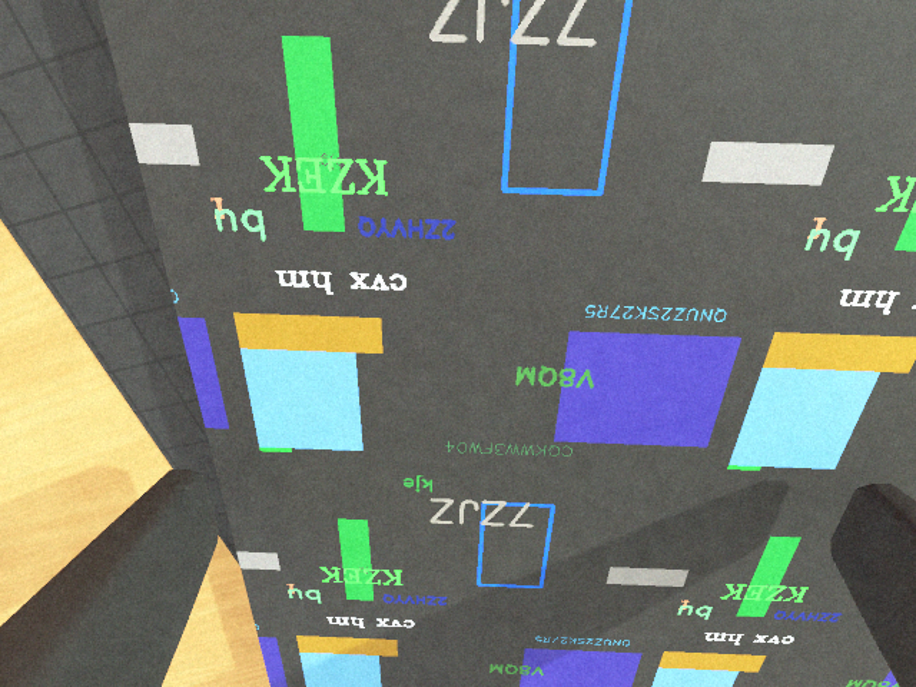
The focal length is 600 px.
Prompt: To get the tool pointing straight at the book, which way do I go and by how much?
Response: right 0.1 cm; up 3.1 cm

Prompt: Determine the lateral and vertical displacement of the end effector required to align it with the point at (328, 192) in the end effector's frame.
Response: left 2.9 cm; up 5.1 cm

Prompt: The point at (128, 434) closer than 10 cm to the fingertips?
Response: yes

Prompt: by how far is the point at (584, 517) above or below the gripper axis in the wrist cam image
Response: down 1.0 cm

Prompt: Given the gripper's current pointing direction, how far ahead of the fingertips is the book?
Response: 0.8 cm

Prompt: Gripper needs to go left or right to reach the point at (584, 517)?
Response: right

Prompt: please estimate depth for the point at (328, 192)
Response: 8.1 cm

